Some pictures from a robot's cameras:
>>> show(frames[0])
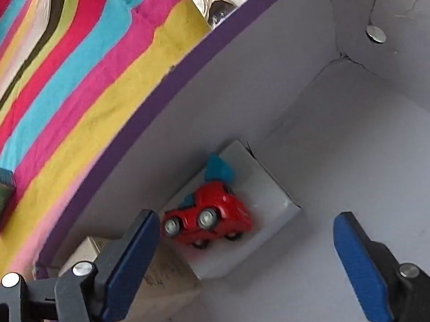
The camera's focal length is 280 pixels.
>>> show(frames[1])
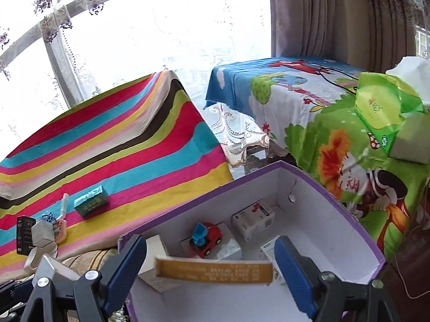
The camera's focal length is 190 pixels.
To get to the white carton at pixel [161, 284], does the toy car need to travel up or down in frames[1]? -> down
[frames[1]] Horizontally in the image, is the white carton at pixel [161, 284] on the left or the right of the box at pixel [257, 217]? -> left
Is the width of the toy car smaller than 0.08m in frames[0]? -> yes
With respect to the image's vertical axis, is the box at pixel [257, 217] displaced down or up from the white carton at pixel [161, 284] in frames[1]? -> up
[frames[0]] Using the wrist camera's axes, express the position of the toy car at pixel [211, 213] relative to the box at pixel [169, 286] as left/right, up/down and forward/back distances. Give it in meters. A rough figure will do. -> right 0.04m, up 0.06m, back 0.02m
